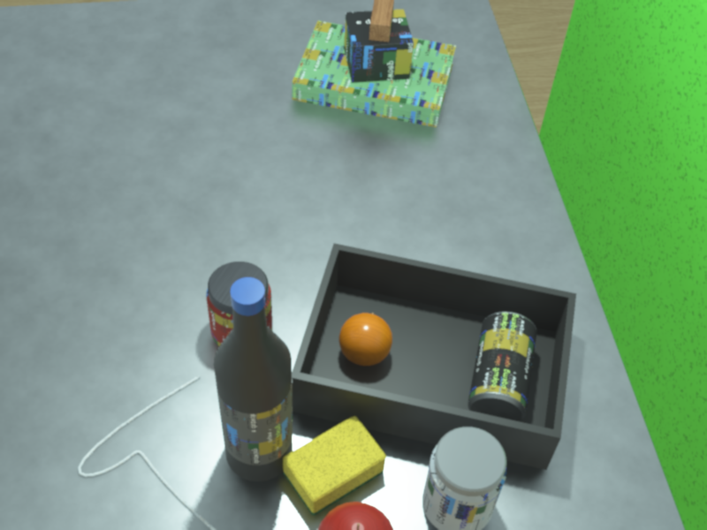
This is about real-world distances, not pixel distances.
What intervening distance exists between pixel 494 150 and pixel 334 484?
0.599 m

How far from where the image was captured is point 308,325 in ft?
3.578

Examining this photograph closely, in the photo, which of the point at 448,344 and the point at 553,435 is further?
the point at 448,344

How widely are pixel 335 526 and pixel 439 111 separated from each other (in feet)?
2.334

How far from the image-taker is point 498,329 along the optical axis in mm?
1109

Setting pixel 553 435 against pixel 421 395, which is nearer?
pixel 553 435

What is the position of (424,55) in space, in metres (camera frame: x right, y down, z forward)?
(0.110, -0.324, 1.464)

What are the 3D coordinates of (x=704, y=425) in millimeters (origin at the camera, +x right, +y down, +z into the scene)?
(504, 230, 1360)

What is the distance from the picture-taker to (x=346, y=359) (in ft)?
3.769

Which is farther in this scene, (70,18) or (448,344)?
(70,18)

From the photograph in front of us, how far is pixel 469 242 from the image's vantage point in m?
1.278

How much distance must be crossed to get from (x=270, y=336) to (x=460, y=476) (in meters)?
0.239

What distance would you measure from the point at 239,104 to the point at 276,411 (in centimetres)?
62.8

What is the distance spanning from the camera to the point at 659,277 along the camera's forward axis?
1.466 m

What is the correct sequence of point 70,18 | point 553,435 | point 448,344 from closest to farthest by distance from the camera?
1. point 553,435
2. point 448,344
3. point 70,18

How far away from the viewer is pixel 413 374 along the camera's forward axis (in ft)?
3.741

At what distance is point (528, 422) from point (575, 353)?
123 millimetres

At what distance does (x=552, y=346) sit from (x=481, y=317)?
0.312 feet

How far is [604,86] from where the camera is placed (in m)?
1.619

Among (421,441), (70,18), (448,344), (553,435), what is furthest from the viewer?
(70,18)

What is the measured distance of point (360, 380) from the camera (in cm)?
113.2

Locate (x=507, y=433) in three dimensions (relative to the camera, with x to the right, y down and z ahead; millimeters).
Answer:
(168, 183, 1031)

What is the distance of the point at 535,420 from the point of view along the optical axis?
1.108 m
